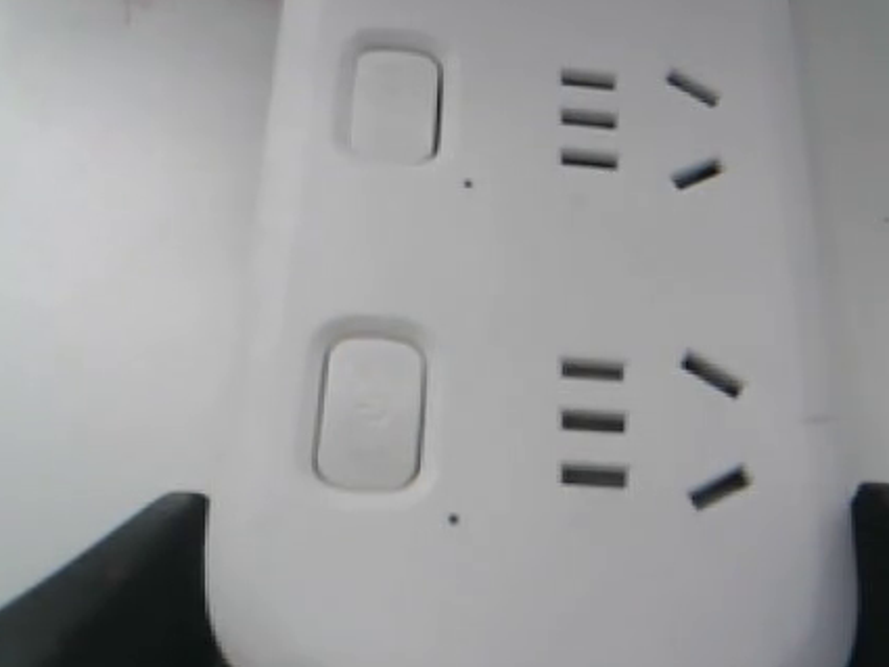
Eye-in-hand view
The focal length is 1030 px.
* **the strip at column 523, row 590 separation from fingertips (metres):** 0.02
